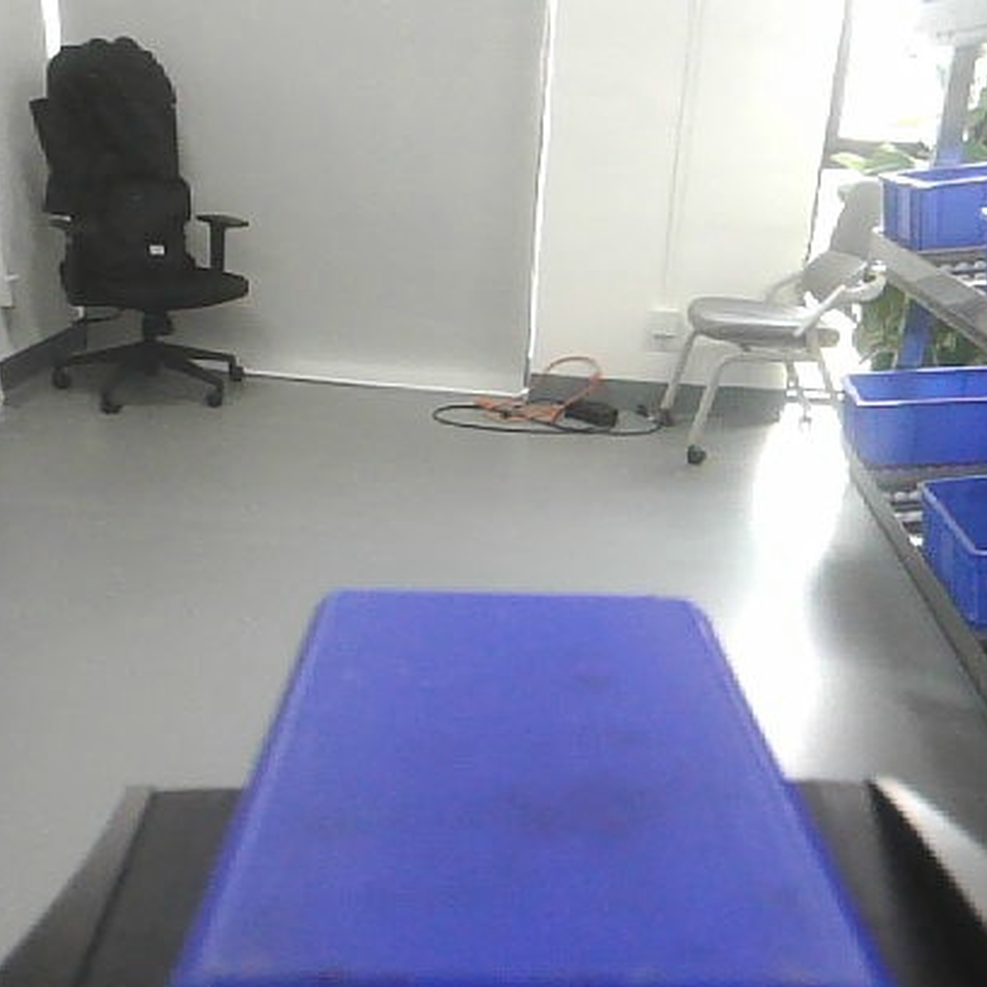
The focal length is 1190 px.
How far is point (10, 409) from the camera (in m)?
3.640
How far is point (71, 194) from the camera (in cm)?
360.1
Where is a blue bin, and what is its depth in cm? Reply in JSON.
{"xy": [551, 927], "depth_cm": 7.1}
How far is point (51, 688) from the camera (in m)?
2.126
